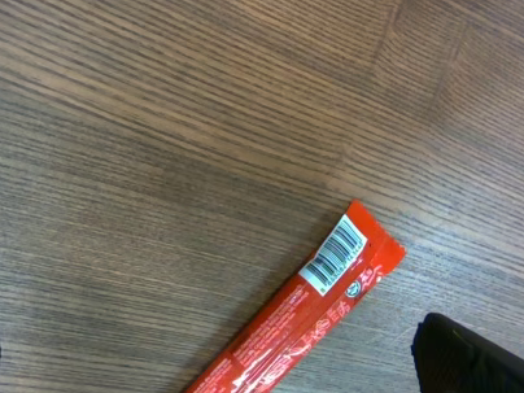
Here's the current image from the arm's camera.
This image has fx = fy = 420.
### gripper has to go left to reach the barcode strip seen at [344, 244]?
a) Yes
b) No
b) No

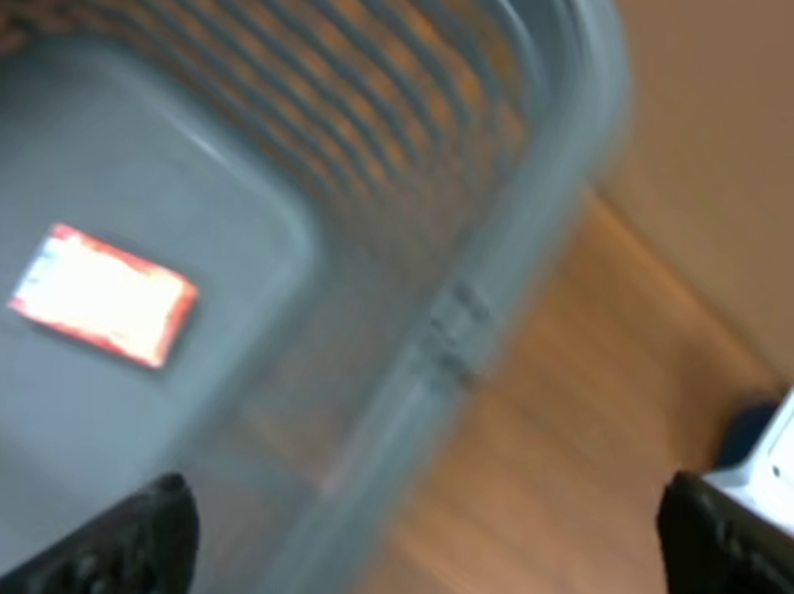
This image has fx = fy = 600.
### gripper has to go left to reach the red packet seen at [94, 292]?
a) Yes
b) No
a) Yes

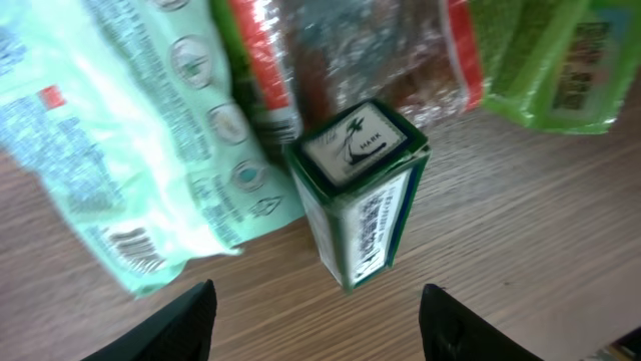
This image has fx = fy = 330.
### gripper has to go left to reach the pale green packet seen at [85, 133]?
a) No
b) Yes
b) Yes

